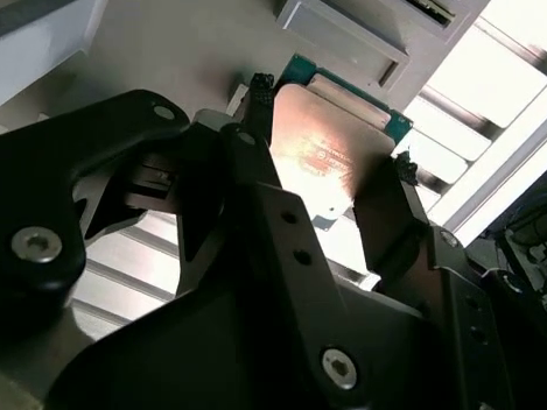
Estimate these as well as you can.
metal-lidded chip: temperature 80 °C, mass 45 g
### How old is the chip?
The photo can't show how old the chip is.

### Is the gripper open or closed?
Partly open, gripping a chip

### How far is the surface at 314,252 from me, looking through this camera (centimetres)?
8.2

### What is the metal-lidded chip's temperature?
The metal-lidded chip's temperature is 80 °C.

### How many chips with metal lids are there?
Just one

